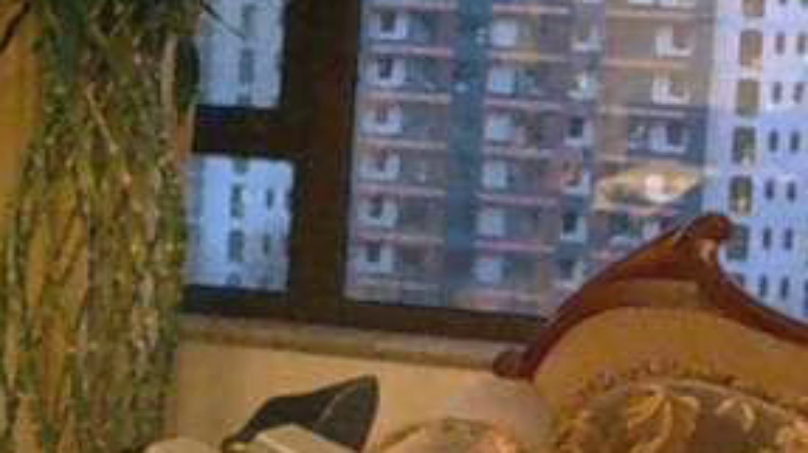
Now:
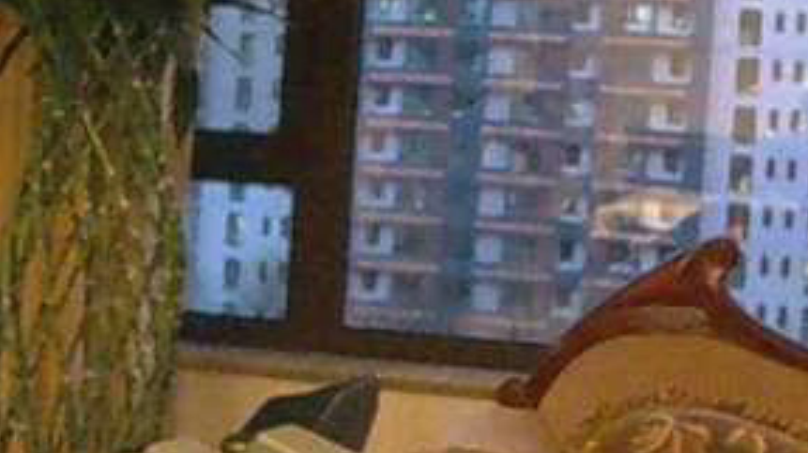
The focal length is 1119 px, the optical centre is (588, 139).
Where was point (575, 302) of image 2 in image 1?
[577, 274]
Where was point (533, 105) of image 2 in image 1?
[535, 78]
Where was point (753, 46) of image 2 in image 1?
[756, 19]
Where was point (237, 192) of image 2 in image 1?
[241, 166]
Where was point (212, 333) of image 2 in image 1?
[215, 305]
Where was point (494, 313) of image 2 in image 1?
[496, 286]
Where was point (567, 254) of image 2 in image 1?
[569, 227]
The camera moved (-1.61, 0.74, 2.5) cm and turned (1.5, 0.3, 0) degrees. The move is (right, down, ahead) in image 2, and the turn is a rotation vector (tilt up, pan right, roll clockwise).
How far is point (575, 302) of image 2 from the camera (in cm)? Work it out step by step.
Same point in image 1: (577, 274)
Lens distortion: small
With the camera's turn undone = (577, 274) rotated by (-1.5, -0.3, 0) degrees = (571, 304)
Disparity in x = 571 - 575 = -4 px, too small to triangulate
Depth by eye: about 233.0 cm
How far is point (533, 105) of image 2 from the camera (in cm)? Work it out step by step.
Same point in image 1: (535, 78)
Lens distortion: small
With the camera's turn undone = (535, 78) rotated by (-1.5, -0.3, 0) degrees = (529, 107)
Disparity in x = 529 - 533 = -4 px, too small to triangulate
Depth by eye: about 235.5 cm
